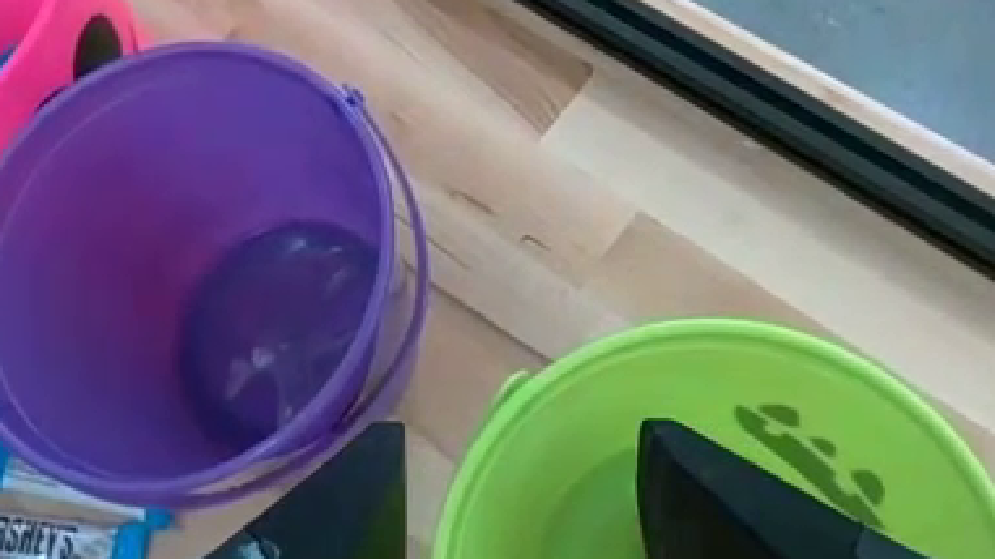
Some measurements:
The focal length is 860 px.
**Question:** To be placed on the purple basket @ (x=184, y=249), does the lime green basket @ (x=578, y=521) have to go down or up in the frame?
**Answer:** up

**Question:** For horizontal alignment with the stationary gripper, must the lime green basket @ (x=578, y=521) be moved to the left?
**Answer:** Yes

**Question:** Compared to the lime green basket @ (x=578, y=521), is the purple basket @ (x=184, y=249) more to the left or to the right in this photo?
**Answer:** left

